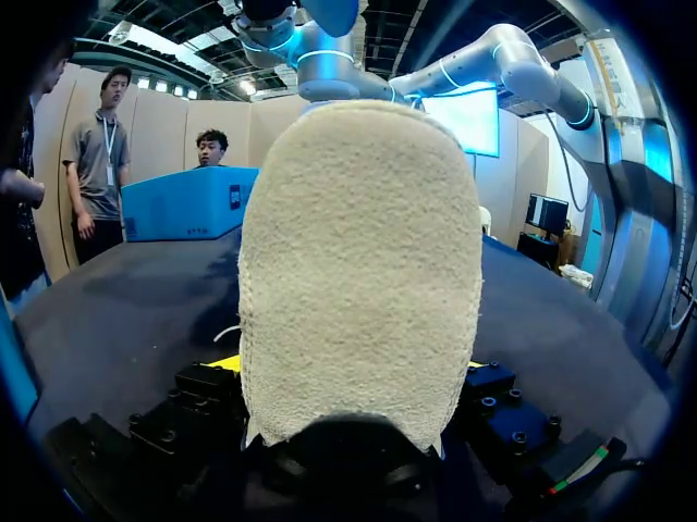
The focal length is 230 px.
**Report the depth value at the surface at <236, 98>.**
About 348.6cm.

